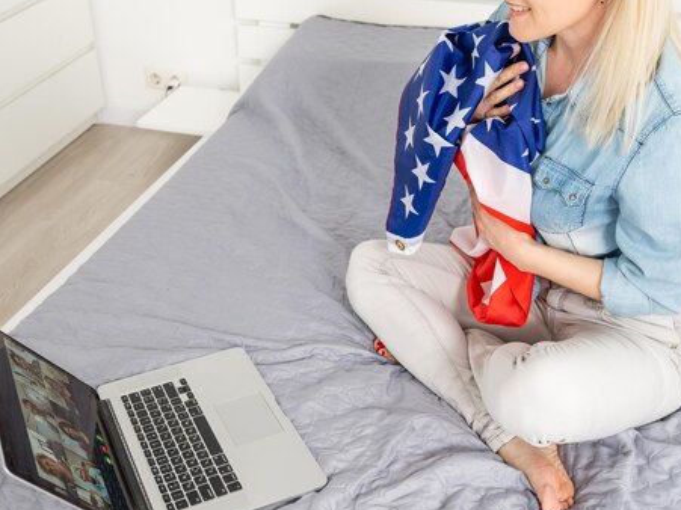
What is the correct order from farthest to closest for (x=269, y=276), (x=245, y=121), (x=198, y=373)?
(x=245, y=121)
(x=269, y=276)
(x=198, y=373)

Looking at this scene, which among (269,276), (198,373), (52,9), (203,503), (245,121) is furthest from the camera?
(52,9)

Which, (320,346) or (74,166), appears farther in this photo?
(74,166)

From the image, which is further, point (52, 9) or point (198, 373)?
point (52, 9)

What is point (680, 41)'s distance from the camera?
3.72 feet

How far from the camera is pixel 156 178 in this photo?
2719mm

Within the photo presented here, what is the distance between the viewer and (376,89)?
2062mm

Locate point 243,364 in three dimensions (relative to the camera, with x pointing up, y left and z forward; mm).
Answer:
(-179, 158, 1333)

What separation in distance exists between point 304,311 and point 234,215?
0.35 m

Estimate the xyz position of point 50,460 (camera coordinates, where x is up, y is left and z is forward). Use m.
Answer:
(-0.24, 0.34, 0.95)

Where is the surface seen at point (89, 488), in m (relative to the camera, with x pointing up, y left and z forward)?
(-0.28, 0.30, 0.98)

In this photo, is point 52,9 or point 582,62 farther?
point 52,9

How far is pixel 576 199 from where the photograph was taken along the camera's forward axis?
1.22 metres

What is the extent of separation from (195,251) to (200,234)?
0.06 meters

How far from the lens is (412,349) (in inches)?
52.9

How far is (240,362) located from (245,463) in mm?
214

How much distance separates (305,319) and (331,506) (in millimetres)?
414

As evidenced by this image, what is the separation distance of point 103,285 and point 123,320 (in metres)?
0.12

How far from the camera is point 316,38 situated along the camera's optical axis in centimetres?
227

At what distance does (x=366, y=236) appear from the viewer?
1688 millimetres

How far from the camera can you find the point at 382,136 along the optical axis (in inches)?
77.9

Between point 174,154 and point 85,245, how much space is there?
0.60 meters

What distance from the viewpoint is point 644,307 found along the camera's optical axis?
1181 millimetres
